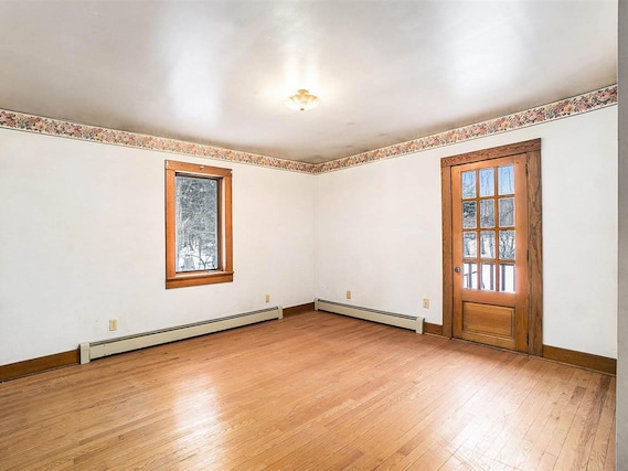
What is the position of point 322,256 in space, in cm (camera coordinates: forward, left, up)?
(589, -14, -36)

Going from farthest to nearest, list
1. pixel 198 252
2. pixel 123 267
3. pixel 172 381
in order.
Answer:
1. pixel 198 252
2. pixel 123 267
3. pixel 172 381

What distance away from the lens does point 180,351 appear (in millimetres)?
3836

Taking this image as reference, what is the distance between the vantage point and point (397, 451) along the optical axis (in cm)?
204

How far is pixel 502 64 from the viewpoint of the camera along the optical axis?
8.45 feet

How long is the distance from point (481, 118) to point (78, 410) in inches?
182

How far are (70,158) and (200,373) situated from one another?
2.61 meters

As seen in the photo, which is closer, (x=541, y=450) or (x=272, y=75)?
(x=541, y=450)

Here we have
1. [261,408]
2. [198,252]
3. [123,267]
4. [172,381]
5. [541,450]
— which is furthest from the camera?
[198,252]

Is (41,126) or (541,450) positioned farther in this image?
(41,126)

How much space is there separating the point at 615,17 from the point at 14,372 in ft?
17.5

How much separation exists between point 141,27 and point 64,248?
8.39 feet

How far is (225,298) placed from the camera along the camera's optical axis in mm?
4752

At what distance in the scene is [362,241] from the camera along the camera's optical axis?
5249 mm

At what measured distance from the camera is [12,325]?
3.16 m

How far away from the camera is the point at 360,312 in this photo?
5142 millimetres

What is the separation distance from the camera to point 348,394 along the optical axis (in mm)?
2770

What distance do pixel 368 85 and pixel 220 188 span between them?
2.76 metres

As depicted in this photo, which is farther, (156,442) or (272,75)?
(272,75)

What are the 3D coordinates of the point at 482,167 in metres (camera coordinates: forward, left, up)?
(3.94, -1.91, 0.78)

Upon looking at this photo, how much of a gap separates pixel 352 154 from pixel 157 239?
3.08m

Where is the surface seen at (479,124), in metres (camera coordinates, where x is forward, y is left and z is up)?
(3.94, -1.87, 1.27)

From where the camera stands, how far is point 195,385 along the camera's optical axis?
116 inches
